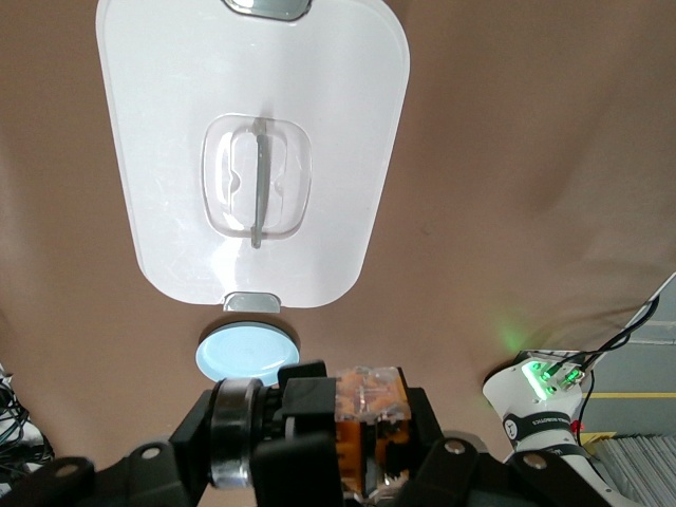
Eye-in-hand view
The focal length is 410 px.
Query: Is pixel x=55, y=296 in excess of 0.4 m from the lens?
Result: Yes
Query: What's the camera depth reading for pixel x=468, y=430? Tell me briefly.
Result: 1.089 m.
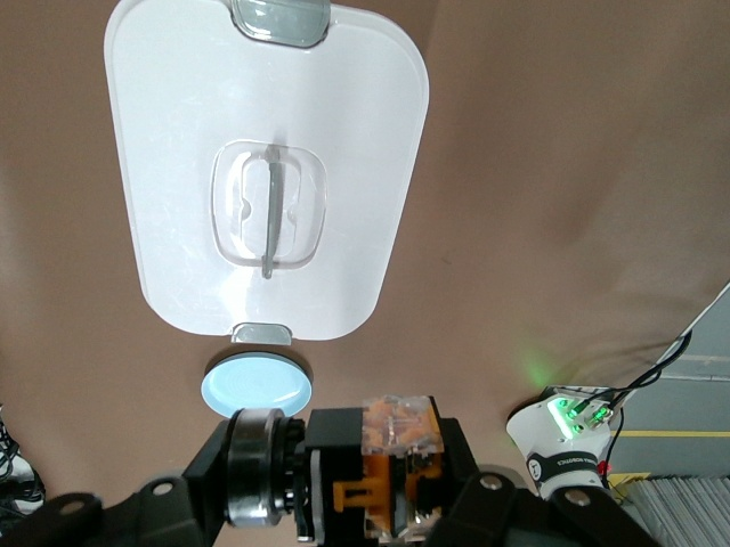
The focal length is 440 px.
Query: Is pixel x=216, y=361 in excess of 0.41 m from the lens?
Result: Yes
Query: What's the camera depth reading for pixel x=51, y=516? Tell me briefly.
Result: 0.098 m.
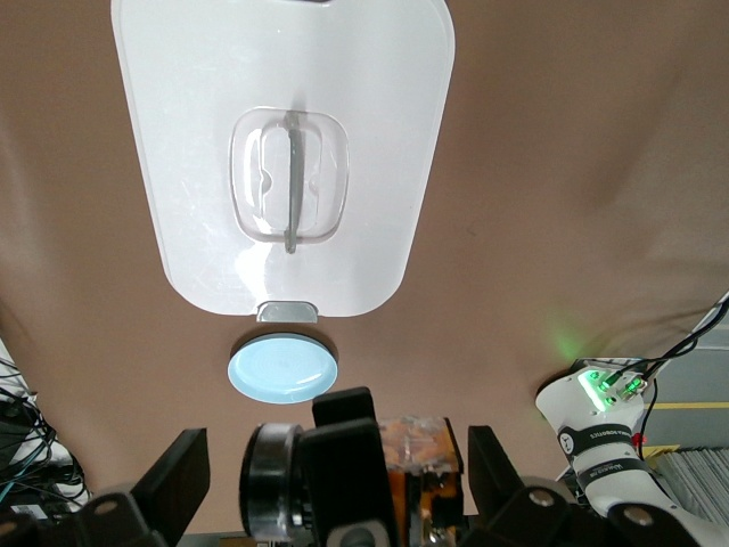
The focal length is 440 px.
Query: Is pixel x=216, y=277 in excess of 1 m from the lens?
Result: No
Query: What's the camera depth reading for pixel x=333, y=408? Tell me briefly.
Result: 0.190 m.
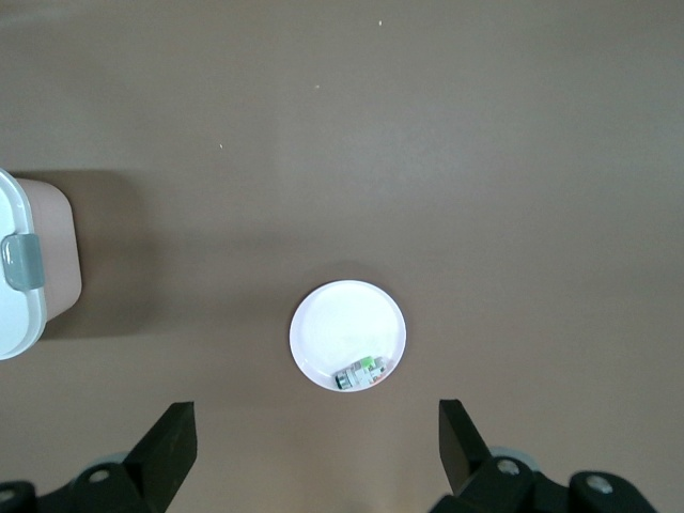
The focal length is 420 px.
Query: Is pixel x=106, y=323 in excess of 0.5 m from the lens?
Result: Yes
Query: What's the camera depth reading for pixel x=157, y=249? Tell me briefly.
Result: 0.636 m.
